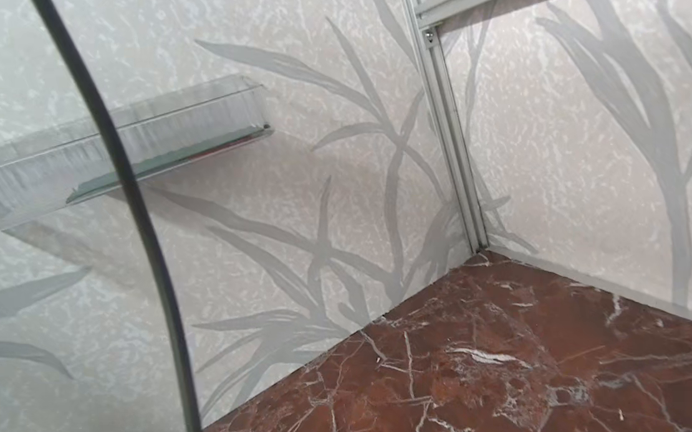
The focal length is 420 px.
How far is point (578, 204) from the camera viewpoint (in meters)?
0.57

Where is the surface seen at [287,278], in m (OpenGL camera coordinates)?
(-0.091, -0.101, -0.721)

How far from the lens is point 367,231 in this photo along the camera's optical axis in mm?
757

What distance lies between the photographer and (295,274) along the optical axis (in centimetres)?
72.6

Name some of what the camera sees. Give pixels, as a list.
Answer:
- cable (157, 250)

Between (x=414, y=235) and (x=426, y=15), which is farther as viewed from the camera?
(x=414, y=235)

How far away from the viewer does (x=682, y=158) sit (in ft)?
1.35

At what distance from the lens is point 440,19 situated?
65.3 centimetres

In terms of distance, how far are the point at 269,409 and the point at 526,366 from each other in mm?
359

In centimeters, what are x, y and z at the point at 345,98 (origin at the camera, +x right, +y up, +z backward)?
(0.6, 17.4, -71.4)

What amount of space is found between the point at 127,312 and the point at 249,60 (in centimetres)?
37.9

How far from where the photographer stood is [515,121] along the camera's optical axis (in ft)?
2.06

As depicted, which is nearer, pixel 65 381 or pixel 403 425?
pixel 403 425

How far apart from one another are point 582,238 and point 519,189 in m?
0.13

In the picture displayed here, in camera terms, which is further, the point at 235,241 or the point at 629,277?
the point at 235,241

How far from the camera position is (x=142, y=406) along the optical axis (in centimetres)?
67.0

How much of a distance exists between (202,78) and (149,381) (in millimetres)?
422

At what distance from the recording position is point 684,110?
1.302ft
